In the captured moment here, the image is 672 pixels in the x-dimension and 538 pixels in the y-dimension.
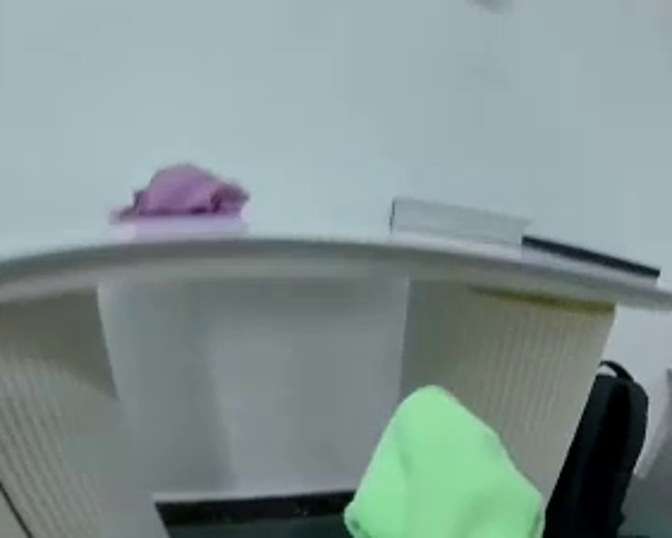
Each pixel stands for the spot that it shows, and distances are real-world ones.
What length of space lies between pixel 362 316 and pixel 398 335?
0.092 m

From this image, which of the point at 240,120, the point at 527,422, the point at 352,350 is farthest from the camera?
the point at 352,350

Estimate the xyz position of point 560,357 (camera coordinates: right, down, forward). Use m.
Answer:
(0.238, 0.084, 0.329)

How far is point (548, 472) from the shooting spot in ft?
1.254

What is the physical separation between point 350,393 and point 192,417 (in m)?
0.367

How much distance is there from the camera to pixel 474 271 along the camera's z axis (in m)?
0.237

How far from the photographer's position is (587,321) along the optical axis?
31.7cm

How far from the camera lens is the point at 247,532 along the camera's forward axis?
797 millimetres

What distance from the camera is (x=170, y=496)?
0.817 metres

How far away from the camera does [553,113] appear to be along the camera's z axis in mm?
711

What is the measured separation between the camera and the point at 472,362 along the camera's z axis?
356mm

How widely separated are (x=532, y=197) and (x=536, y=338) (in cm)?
52.6

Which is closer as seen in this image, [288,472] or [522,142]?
[522,142]

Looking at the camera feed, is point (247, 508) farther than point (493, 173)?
Yes

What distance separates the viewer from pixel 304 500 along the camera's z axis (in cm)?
83.1

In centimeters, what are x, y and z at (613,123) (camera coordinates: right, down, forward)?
(61.0, -39.8, 71.7)

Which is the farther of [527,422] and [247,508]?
[247,508]

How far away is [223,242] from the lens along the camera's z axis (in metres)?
0.213

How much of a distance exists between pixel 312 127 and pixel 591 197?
2.080 feet

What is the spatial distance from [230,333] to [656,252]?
110.8 centimetres

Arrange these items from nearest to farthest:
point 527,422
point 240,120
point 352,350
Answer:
point 527,422
point 240,120
point 352,350

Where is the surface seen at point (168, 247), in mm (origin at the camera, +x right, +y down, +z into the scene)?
(-92, -15, 209)

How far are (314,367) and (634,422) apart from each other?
30.10 inches
